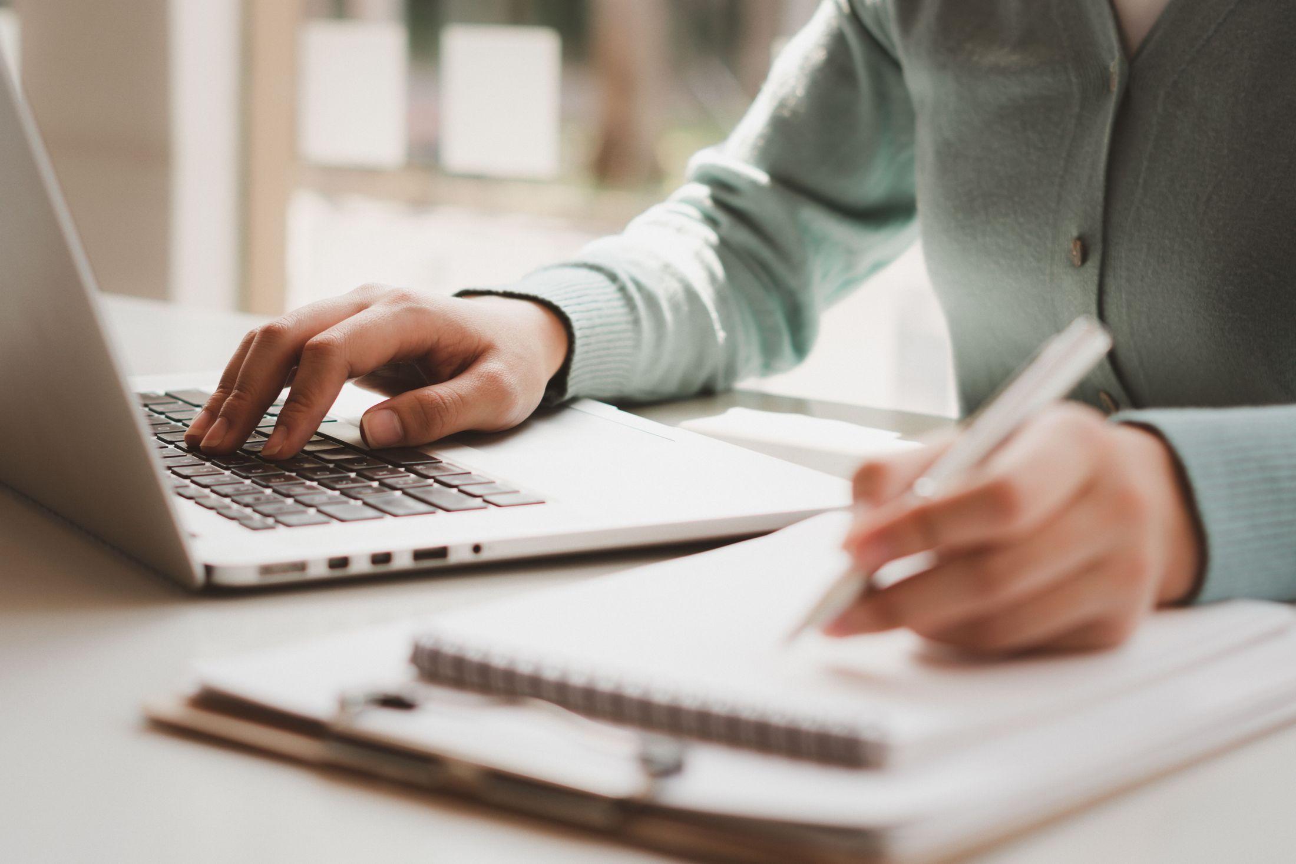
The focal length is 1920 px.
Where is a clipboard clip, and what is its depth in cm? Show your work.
Pixel: (587, 730)
Opposite edges: (344, 693), (683, 752)
Apparent span = √((683 - 344)² + (752 - 693)²) = 344 px
True span ≈ 8.6 cm
Distance = focal length · true span / apparent span = 1920 · 8.6 / 344 = 48.0 cm
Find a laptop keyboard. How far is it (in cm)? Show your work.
Pixel: (311, 476)
Opposite edges: (159, 452), (541, 503)
Apparent span = √((541 - 159)² + (503 - 452)²) = 385 px
True span ≈ 14.0 cm
Distance = focal length · true span / apparent span = 1920 · 14.0 / 385 = 69.8 cm
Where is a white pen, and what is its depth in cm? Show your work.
Pixel: (988, 437)
Opposite edges: (788, 639), (1099, 323)
Apparent span = √((1099 - 788)² + (639 - 323)²) = 443 px
True span ≈ 11.9 cm
Distance = focal length · true span / apparent span = 1920 · 11.9 / 443 = 51.6 cm
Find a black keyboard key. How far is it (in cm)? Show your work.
Pixel: (446, 499)
Opposite edges: (406, 491), (485, 507)
Apparent span = √((485 - 406)² + (507 - 491)²) = 81 px
True span ≈ 2.9 cm
Distance = focal length · true span / apparent span = 1920 · 2.9 / 81 = 68.7 cm
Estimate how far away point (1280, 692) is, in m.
0.529
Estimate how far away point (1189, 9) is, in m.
0.886
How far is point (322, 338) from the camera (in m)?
0.763
